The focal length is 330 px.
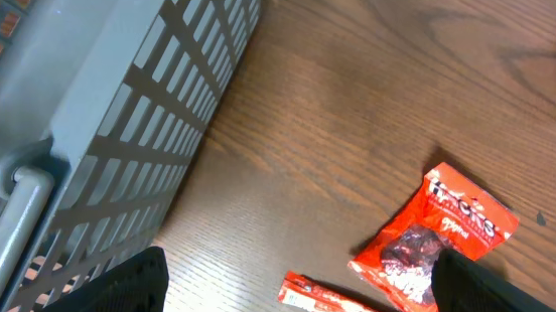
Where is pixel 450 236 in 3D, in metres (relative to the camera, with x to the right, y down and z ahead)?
(0.183, 0.085, 0.335)

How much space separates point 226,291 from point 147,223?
136 millimetres

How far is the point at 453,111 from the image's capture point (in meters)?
0.380

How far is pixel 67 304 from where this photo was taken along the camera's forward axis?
0.217 ft

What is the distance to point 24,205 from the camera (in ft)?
0.381

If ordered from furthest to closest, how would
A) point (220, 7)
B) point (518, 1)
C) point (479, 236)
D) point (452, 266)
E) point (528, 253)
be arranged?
point (518, 1) > point (528, 253) > point (479, 236) > point (220, 7) > point (452, 266)

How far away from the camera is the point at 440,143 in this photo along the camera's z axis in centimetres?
37.7

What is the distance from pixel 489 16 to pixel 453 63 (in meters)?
0.080

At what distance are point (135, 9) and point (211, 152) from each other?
268 millimetres

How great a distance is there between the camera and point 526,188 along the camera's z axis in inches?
14.50

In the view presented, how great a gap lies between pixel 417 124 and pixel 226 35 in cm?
24.6

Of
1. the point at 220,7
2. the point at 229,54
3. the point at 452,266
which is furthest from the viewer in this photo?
the point at 229,54

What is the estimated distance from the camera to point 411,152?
0.378 m

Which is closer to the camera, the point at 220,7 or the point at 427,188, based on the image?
the point at 220,7

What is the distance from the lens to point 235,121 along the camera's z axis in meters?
0.389

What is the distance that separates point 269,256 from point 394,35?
11.96 inches

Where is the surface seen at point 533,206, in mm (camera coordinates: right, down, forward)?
(301, 60, 366)

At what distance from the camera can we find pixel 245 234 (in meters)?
0.377

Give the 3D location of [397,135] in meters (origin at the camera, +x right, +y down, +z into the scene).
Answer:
(0.142, -0.025, 0.380)

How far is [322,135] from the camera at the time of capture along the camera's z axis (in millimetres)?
384

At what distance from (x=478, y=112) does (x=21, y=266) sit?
0.432 m

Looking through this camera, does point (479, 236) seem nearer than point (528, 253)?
Yes

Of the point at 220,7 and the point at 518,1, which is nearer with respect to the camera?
the point at 220,7
